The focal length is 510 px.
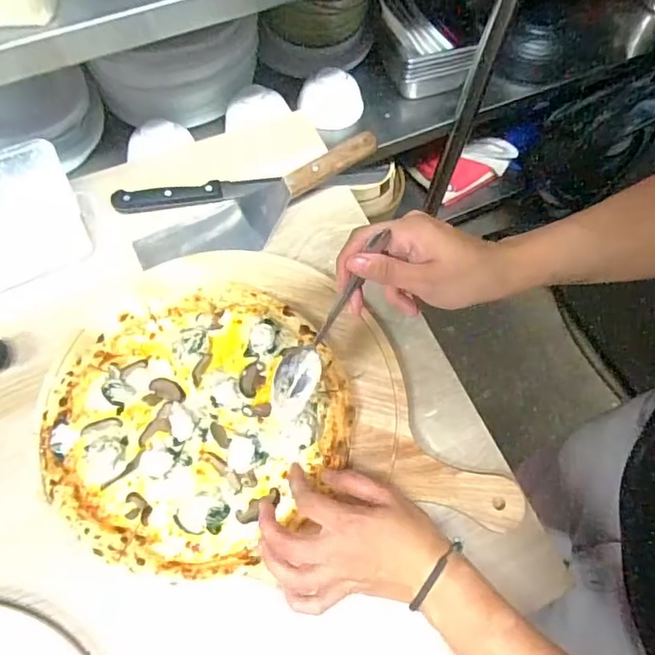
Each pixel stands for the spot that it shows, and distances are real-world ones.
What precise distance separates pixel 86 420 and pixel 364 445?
0.257 metres

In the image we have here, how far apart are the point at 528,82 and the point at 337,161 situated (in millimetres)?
599

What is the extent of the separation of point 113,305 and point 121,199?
0.126 m

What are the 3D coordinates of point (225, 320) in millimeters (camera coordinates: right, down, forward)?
(-102, -7, 505)

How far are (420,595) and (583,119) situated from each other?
110.3 cm

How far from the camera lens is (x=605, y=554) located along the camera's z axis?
46.1 centimetres

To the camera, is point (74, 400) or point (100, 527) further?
point (74, 400)

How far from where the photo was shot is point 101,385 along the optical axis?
47.7 centimetres

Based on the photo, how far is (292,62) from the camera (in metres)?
0.905

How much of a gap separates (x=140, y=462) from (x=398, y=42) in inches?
29.75

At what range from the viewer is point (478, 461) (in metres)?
0.477

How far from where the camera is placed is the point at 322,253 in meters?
0.566

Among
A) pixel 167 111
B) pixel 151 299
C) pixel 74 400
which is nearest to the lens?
pixel 74 400

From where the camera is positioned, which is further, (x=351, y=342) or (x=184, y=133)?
(x=184, y=133)

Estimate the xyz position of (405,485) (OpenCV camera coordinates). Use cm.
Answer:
(7.0, 14.3, 45.8)

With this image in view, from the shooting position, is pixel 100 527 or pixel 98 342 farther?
pixel 98 342

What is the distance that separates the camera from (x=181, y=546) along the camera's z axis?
42.3 cm

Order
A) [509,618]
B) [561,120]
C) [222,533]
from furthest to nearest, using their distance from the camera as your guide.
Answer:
[561,120], [222,533], [509,618]

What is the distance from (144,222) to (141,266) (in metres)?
0.057

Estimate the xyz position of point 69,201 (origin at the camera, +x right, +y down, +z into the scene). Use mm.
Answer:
(-281, -137, 552)

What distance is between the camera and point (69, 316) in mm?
527

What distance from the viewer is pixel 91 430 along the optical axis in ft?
1.511

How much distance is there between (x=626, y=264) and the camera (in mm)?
373
